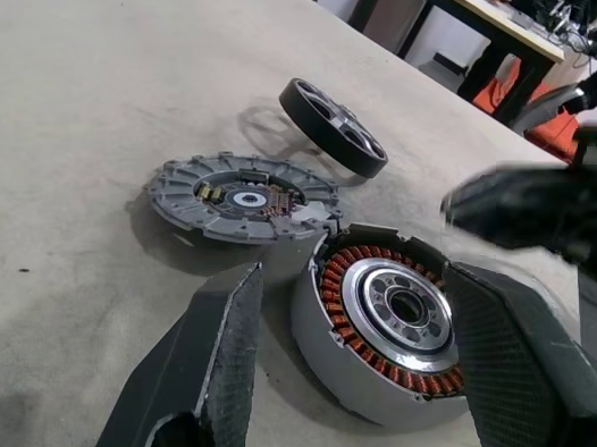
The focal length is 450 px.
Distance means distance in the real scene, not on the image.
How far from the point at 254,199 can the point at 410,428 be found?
11.2 centimetres

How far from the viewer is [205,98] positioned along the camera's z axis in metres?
0.294

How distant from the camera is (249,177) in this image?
8.46 inches

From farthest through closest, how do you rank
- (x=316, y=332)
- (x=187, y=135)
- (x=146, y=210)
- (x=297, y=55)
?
(x=297, y=55) → (x=187, y=135) → (x=146, y=210) → (x=316, y=332)

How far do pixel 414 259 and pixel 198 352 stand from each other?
0.147 metres

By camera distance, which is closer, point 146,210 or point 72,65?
point 146,210

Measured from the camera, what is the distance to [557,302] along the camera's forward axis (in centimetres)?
27.5

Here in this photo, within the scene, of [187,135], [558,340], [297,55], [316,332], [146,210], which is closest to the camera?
[558,340]

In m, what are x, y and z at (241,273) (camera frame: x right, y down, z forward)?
(-0.012, 0.011, 0.095)

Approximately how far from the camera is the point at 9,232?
6.14 inches

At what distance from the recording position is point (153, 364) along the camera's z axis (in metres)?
0.067

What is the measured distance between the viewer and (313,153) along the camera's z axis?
29.7 centimetres

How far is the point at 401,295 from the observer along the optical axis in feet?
0.569

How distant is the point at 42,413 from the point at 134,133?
151 millimetres

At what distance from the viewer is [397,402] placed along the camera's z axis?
138 millimetres

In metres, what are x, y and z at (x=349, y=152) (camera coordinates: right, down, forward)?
(0.031, -0.043, 0.270)

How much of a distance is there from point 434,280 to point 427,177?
0.568 ft

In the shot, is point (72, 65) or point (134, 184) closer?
point (134, 184)

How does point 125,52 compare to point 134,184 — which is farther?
point 125,52

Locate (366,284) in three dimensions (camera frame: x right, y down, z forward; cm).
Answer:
(2.6, 2.4, 17.1)

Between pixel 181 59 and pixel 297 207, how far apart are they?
18.5 cm

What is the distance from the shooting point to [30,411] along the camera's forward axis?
11.4cm

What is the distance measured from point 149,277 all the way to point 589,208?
0.176 meters
